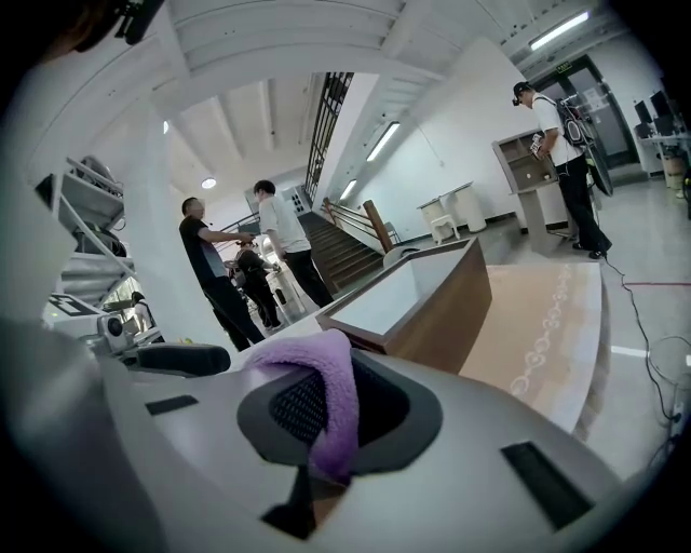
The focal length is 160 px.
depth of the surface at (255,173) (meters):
5.69
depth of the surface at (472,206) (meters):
2.04
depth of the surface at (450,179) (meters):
2.41
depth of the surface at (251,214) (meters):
5.86
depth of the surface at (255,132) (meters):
4.55
